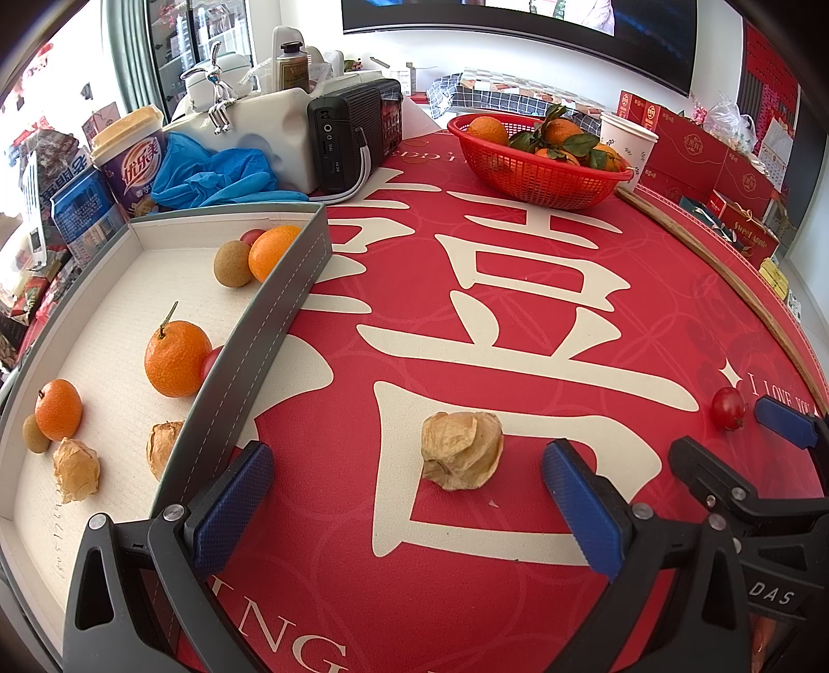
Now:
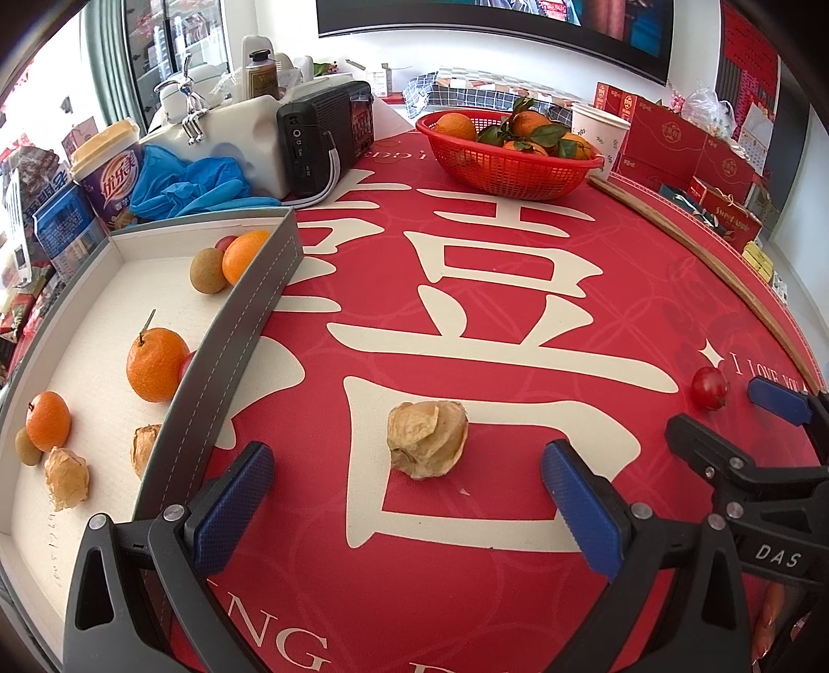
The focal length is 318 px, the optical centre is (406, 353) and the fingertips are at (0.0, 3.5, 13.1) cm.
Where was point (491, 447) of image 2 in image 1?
[520, 460]
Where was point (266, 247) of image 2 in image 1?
[297, 243]
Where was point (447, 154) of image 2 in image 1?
[479, 157]
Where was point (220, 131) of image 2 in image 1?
[248, 121]
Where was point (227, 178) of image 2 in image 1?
[253, 170]
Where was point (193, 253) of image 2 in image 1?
[216, 245]
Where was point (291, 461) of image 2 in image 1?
[316, 466]
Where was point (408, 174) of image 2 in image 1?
[437, 175]
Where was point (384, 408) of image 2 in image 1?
[416, 416]
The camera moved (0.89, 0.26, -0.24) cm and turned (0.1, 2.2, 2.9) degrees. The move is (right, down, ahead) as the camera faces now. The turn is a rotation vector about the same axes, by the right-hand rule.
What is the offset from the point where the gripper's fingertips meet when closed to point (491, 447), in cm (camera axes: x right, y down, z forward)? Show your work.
Same point in image 1: (520, 460)
Lens distortion: too large to triangulate
Depth by eye ≈ 11.7 cm
Right of the camera ≈ 3.3 cm
Down from the camera ≈ 3.7 cm
Offset = (right, down, depth) - fingertips = (3.3, 3.7, 11.7) - (0.0, 3.5, 13.1) = (3.3, 0.2, -1.4) cm
Would closing now pinch that exact spot? maybe
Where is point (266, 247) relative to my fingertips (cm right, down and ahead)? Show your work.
Same point in image 1: (297, 243)
Lens distortion: too large to triangulate
Depth by eye ≈ 14.1 cm
Right of the camera ≈ -6.9 cm
Down from the camera ≈ -5.3 cm
Offset = (right, down, depth) - fingertips = (-6.9, -5.3, 14.1) - (0.0, 3.5, 13.1) = (-6.9, -8.8, 1.0) cm
Would closing now pinch that exact spot? no
